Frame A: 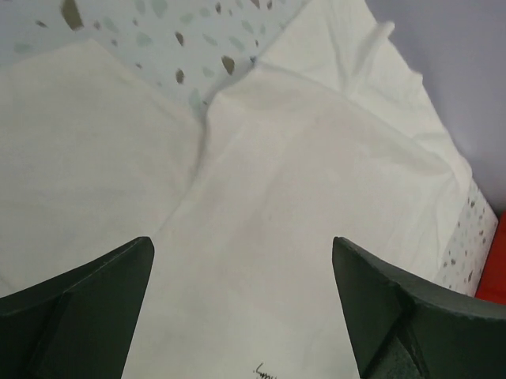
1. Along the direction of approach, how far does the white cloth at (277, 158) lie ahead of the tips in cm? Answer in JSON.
{"answer_cm": 19.3}
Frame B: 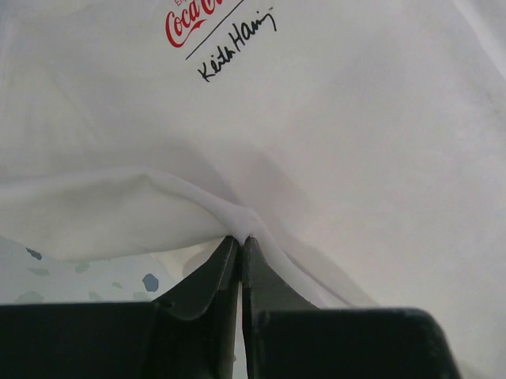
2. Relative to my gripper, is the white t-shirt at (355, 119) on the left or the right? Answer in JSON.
{"answer": "right"}
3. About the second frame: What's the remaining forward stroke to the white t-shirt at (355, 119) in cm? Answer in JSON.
{"answer_cm": 11.2}
